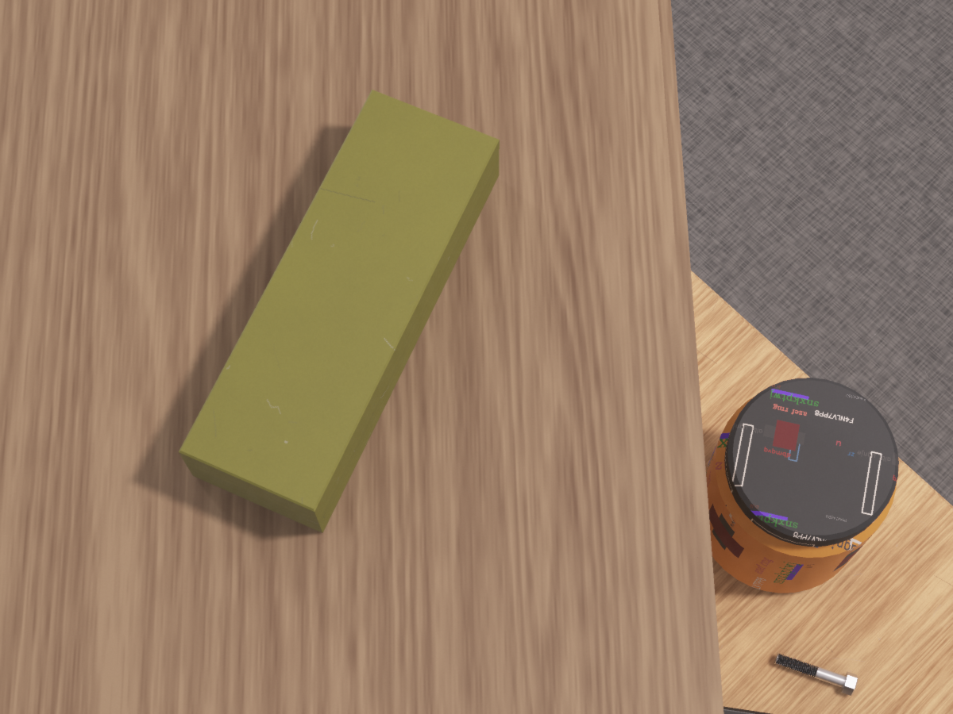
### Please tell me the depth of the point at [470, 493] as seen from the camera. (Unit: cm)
45.3cm.

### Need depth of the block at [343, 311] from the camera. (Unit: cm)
44.6cm.

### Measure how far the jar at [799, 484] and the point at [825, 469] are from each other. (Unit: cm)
1.4cm.

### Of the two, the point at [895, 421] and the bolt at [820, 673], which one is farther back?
The point at [895, 421].

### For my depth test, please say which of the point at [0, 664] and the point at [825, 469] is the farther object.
The point at [825, 469].

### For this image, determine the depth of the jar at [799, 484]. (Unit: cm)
73.2cm.

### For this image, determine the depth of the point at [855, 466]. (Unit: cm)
73.4cm.

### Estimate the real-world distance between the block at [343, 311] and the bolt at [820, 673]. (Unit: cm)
43.7cm.

